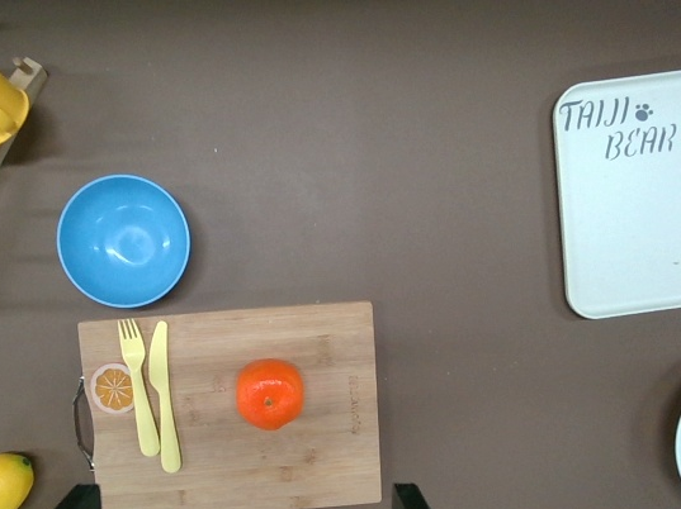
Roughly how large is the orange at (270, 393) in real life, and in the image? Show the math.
Actual span ~ 7.4 cm
Edges: (270, 358), (270, 429)
Apparent span = 429 - 358 = 71 px
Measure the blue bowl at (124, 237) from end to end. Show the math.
Actual span ~ 13.5 cm
Edges: (123, 175), (123, 307)
Apparent span = 307 - 175 = 132 px
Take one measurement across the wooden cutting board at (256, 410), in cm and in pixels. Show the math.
Actual span ~ 32.4 cm
Edges: (92, 422), (377, 402)
Apparent span = sqrt((377 - 92)**2 + (422 - 402)**2) = 286 px
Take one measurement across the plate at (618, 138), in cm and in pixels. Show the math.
Actual span ~ 26.9 cm
Edges: (616, 79), (616, 315)
Apparent span = 315 - 79 = 236 px
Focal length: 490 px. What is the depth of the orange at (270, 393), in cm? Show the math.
Depth = focal length * actual span / apparent span = 490 * 7.4 / 71 = 51.1 cm
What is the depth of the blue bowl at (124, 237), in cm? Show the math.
Depth = focal length * actual span / apparent span = 490 * 13.5 / 132 = 50.1 cm
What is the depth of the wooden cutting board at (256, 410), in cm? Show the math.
Depth = focal length * actual span / apparent span = 490 * 32.4 / 286 = 55.5 cm
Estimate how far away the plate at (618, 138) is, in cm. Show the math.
Depth = focal length * actual span / apparent span = 490 * 26.9 / 236 = 55.9 cm
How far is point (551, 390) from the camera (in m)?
0.581
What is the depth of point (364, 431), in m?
0.565
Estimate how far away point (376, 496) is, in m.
0.573
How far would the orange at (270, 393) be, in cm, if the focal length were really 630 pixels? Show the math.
Depth = focal length * actual span / apparent span = 630 * 7.4 / 71 = 65.7 cm
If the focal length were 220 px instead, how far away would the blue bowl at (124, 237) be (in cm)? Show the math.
Depth = focal length * actual span / apparent span = 220 * 13.5 / 132 = 22.5 cm
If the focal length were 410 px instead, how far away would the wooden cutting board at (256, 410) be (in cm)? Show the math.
Depth = focal length * actual span / apparent span = 410 * 32.4 / 286 = 46.4 cm
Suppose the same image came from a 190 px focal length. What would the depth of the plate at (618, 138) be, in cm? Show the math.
Depth = focal length * actual span / apparent span = 190 * 26.9 / 236 = 21.7 cm
